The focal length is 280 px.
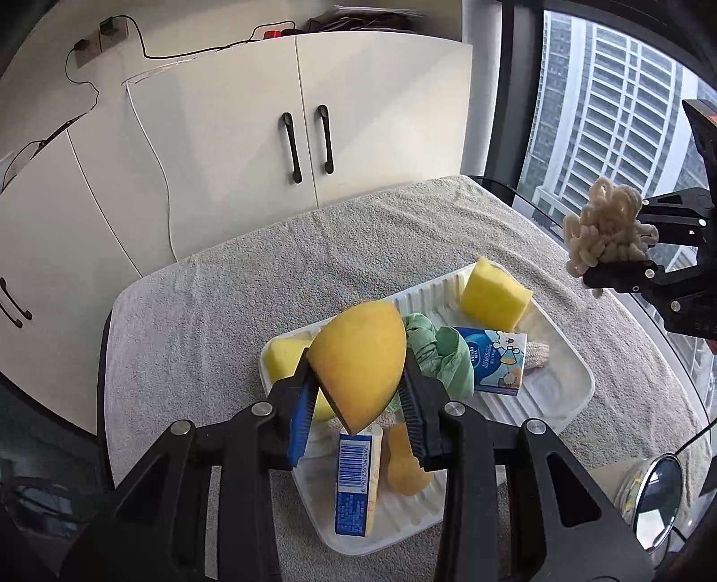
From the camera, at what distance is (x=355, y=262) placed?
33.7cm

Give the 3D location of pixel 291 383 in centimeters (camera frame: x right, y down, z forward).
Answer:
(-2.3, 3.4, 9.1)

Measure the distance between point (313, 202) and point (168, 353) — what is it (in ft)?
1.20

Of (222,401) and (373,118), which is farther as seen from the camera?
(373,118)

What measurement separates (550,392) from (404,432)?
160mm

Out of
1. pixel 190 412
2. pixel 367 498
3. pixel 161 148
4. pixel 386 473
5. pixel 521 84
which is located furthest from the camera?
pixel 521 84

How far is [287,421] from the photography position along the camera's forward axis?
0.07 metres

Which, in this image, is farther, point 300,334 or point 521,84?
point 521,84

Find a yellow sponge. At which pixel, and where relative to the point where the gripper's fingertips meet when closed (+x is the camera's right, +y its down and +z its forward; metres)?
(359, 362), offset (0.001, -0.009, -0.040)

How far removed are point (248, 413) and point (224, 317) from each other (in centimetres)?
24.7

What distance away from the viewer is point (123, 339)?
270mm

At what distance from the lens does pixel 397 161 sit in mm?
524

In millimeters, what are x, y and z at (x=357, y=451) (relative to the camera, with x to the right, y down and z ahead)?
(1, 95, 138)

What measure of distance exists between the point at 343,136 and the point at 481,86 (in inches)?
14.06

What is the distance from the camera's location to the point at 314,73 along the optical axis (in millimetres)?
334

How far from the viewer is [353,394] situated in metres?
0.09

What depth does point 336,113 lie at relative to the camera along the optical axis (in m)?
0.40

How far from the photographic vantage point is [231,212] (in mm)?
435

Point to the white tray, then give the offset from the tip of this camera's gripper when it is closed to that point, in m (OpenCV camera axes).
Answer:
(560,403), offset (0.202, 0.081, 0.068)
